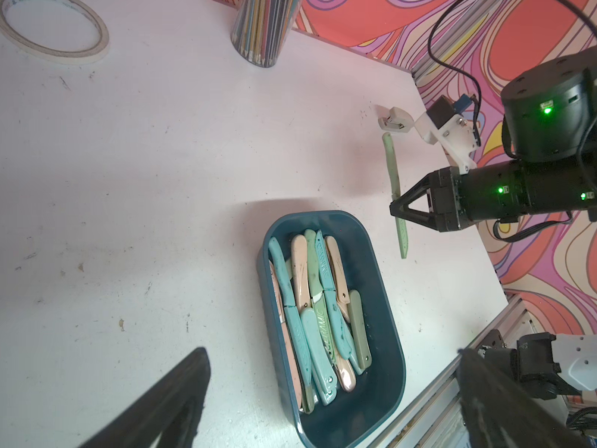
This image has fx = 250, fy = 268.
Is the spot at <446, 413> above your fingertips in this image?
No
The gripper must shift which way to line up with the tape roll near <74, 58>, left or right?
Left
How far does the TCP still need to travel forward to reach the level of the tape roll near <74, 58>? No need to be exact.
Roughly 10 in
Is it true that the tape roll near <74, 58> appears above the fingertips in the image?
Yes
